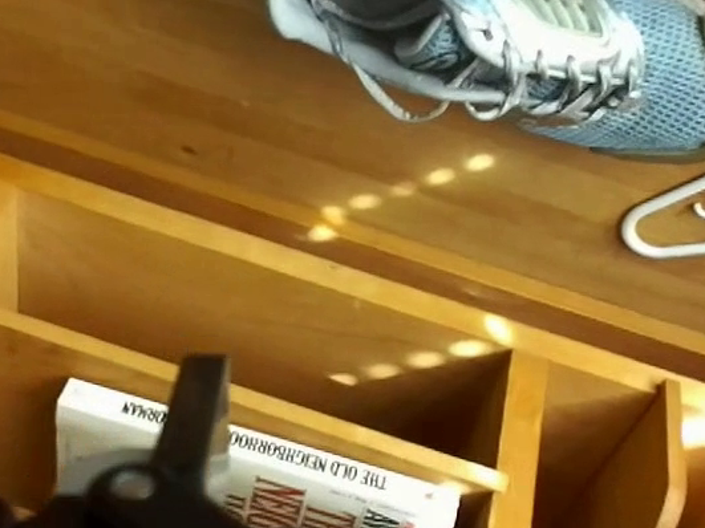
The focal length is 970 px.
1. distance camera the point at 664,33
0.48 meters.
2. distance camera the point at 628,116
0.50 meters.
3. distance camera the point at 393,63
0.47 meters.
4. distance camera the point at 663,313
0.66 meters.
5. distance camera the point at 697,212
0.60 meters.
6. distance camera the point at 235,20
0.57 meters.
